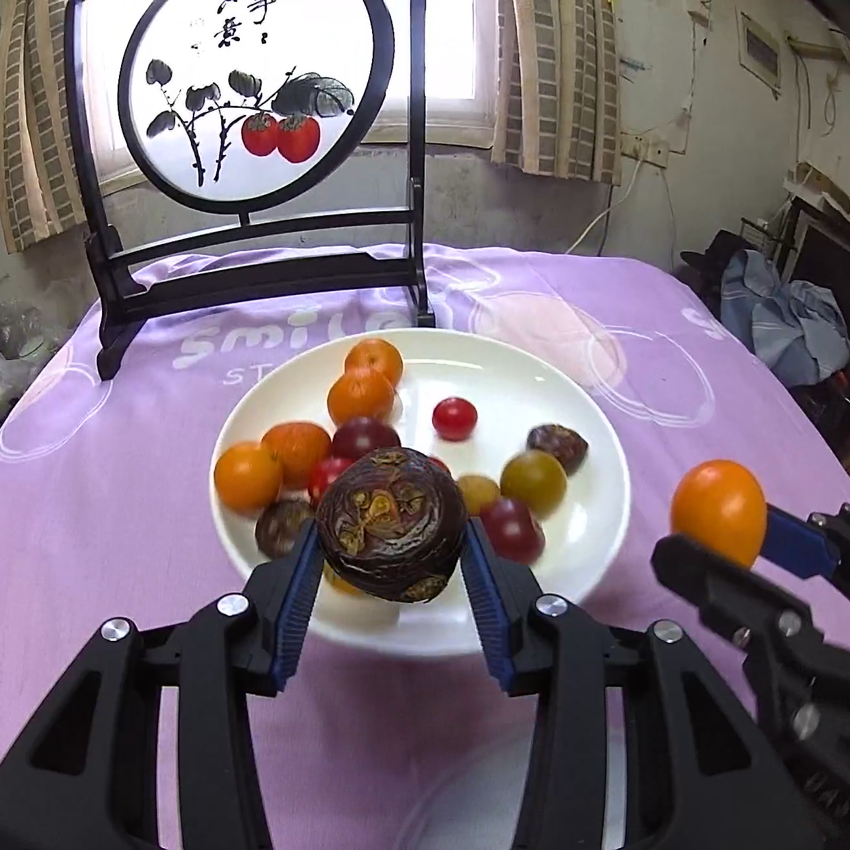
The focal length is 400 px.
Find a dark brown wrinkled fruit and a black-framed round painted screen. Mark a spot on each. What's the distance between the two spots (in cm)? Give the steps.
Dark brown wrinkled fruit: at (391, 524), depth ~ 10.5 cm
Black-framed round painted screen: at (259, 105), depth ~ 25.4 cm
Difference in the image plane ~ 33.1 cm
Depth difference = 25.4 - 10.5 = 14.9 cm
Distance = sqrt(difference in the image plane**2 + depth difference**2) = sqrt(33.1**2 + 14.9**2) = 36.3 cm
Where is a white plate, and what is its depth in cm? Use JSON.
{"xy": [586, 543], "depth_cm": 20.0}
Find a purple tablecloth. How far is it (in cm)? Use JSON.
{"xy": [70, 491], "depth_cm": 23.6}
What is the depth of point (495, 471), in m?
0.254
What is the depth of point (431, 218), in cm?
93.6
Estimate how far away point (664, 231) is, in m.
0.924
